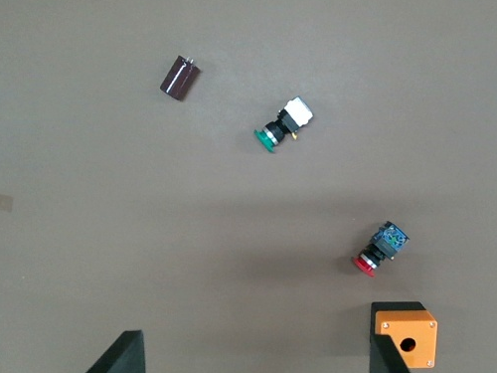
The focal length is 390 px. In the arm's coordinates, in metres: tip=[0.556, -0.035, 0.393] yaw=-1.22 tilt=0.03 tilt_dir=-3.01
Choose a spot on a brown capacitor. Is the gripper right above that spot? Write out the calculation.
Brown capacitor: at (180, 78)
Going straight down, the gripper lands at: (277, 204)
Error right in the image ≈ -0.123 m
Error up in the image ≈ 0.172 m
Image right, in the arm's axes = (cos(yaw), sin(yaw)) = (cos(-1.22), sin(-1.22)) = (0.344, -0.939)
Image up, in the arm's axes = (-sin(yaw), cos(yaw)) = (0.939, 0.344)
Move = error right × image right + error up × image up = -0.123 × (0.344, -0.939) + 0.172 × (0.939, 0.344) = (0.119, 0.175) m
New position = tip + move = (0.556, -0.035) + (0.119, 0.175) = (0.675, 0.140) m
Distance to move = √(0.119² + 0.175²) = 0.212 m
Lined up (within 0.02 m)? 0.212 ≥ 0.02, so no
